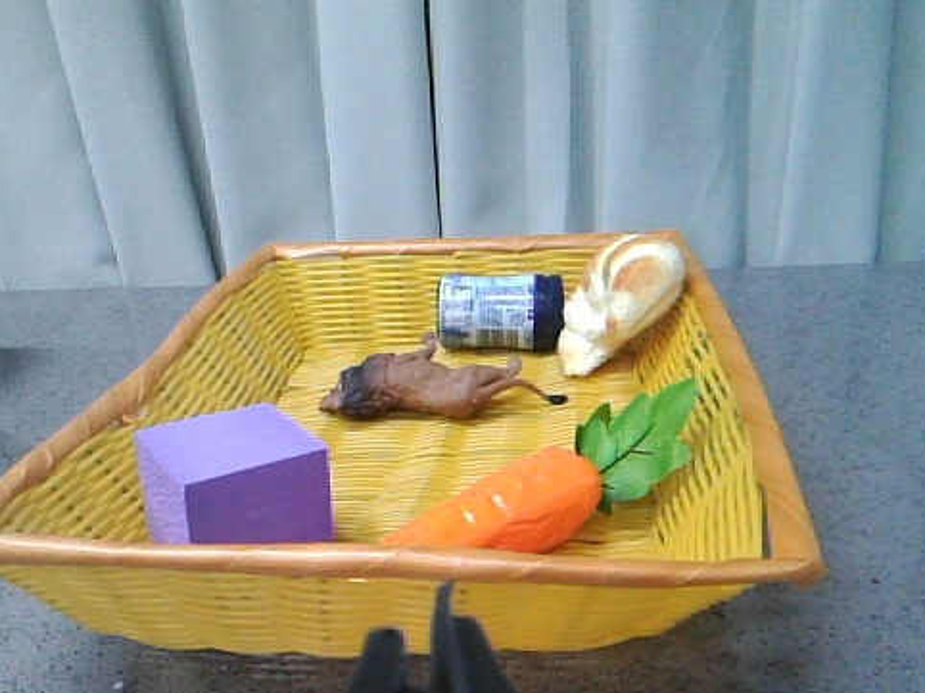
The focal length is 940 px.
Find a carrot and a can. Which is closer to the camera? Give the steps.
Carrot: at (532, 503), depth ≈ 36.7 cm
Can: at (488, 311), depth ≈ 60.0 cm
Depths: 36.7 < 60.0
Answer: carrot
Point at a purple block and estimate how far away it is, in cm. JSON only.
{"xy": [237, 475], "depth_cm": 33.6}
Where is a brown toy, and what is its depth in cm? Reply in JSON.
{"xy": [386, 382], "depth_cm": 53.0}
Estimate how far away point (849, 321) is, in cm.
63.8
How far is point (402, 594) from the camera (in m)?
0.30
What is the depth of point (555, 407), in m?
0.54
